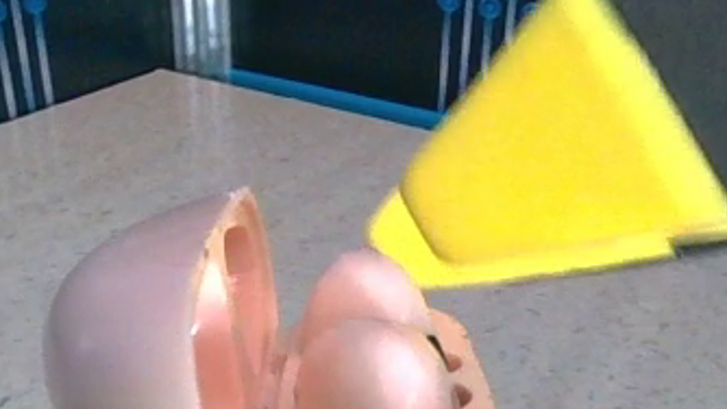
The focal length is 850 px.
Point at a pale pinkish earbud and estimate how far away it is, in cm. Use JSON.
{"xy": [371, 375], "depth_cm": 6.4}
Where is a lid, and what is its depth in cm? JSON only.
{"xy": [164, 320], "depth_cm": 6.0}
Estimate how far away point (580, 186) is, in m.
0.101
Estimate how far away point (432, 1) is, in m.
0.702
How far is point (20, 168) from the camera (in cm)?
58.4
